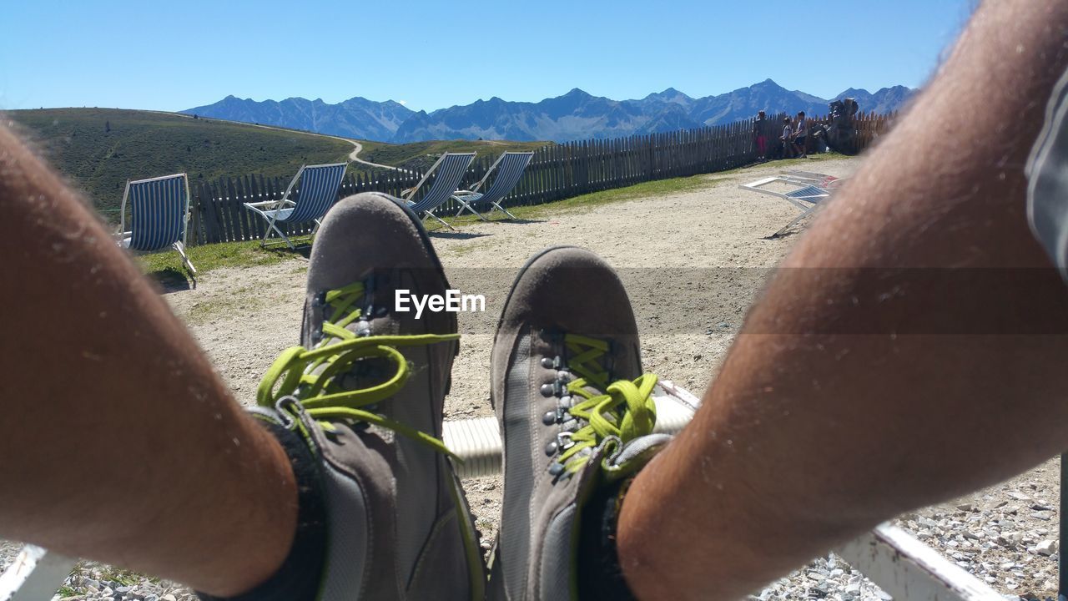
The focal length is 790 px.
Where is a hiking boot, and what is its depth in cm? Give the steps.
Pixel: (563, 414)
Endpoints: (541, 597), (586, 250)
Size in pixels = √((586 - 541)² + (597 - 250)²) = 350 px
Real size ≈ 26.0 cm
Depth = focal length · real size / size in pixels = 790 · 26.0 / 350 = 58.7 cm
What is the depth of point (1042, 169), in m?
0.39
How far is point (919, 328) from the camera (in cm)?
39.8
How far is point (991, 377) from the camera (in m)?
0.40
